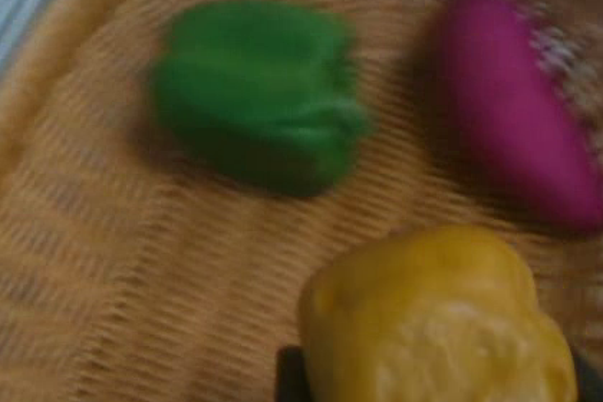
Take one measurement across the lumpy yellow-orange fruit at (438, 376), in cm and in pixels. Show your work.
True size ≈ 4.5 cm
Edge pixels: (311, 389), (573, 363)
Apparent size = √((573 - 311)² + (389 - 363)²) = 263 px
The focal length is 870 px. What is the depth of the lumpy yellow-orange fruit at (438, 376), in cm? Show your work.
Depth = focal length × true size / apparent size = 870 × 4.5 / 263 = 14.9 cm
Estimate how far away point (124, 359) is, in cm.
35.3
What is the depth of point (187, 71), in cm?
33.4
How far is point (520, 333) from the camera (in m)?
0.150
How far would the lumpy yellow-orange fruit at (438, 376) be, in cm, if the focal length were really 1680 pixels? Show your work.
Depth = focal length × true size / apparent size = 1680 × 4.5 / 263 = 28.7 cm
